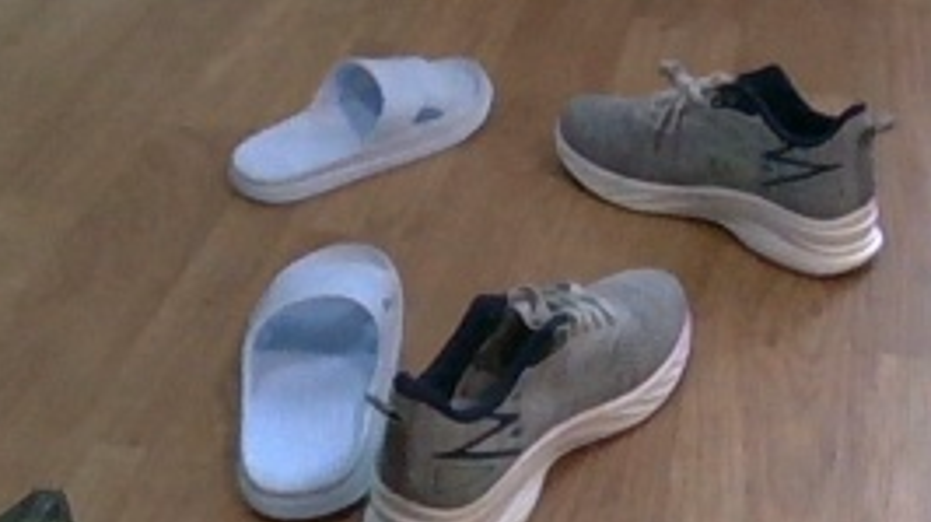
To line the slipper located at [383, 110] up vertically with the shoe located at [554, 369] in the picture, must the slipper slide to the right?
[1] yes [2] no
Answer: 1
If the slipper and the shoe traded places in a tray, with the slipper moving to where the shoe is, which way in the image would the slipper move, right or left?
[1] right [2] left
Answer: 1
